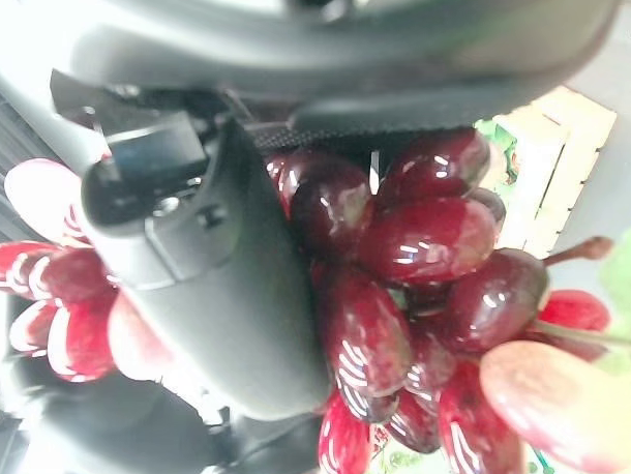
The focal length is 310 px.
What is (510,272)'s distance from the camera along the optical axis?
8.0cm

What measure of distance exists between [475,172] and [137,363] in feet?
0.339

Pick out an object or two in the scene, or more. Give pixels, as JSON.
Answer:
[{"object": "berries", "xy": [424, 238]}]

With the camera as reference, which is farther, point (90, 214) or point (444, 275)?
point (444, 275)

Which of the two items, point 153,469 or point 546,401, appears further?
point 153,469

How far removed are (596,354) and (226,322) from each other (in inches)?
4.03

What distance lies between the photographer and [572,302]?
97 millimetres

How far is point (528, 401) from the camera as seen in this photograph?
0.066 meters

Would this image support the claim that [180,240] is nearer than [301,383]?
Yes

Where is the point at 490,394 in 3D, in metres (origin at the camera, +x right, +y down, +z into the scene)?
(0.042, 0.038, 0.074)

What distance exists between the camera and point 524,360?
0.074 metres

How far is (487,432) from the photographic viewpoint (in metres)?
0.077

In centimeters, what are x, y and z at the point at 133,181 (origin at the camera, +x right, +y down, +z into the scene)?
(-3.2, -1.0, 5.4)

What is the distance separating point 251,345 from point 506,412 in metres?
0.059

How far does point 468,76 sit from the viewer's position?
5.0 centimetres

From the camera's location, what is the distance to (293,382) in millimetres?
77

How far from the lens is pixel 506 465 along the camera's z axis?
0.076 m
